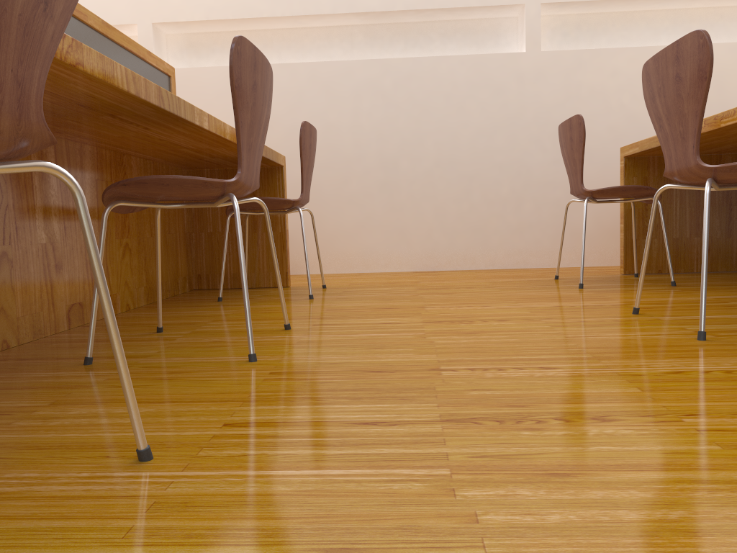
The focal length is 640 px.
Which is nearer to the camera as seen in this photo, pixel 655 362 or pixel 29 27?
pixel 29 27

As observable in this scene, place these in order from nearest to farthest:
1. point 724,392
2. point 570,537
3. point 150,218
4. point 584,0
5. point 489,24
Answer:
point 570,537
point 724,392
point 150,218
point 584,0
point 489,24

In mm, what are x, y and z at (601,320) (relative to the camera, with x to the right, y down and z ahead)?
(632, 120, 1733)

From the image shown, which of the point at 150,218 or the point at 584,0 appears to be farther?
the point at 584,0

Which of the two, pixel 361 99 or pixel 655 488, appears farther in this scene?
pixel 361 99

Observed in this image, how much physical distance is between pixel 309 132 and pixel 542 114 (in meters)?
1.64

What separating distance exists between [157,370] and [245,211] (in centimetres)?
137

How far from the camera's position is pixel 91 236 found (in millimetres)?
719

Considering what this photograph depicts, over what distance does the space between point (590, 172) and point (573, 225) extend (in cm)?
31

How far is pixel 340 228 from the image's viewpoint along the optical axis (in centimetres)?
369

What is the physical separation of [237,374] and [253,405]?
0.23m

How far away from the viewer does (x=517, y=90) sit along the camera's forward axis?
3573 millimetres

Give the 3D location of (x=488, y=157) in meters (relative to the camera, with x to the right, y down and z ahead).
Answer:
(0.68, -0.67, 3.61)

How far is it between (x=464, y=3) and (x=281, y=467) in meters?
3.36

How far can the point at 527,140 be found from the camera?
3593mm

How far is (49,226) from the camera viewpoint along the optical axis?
1.79 metres

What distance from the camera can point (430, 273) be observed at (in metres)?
3.53

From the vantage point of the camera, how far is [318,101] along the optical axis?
143 inches

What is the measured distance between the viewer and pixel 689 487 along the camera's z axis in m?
0.66

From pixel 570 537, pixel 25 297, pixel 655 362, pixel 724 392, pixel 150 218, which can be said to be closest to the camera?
pixel 570 537

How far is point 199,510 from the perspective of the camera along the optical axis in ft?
2.11

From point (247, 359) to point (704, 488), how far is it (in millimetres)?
937

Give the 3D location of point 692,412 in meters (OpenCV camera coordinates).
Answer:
(0.46, 0.19, 0.91)
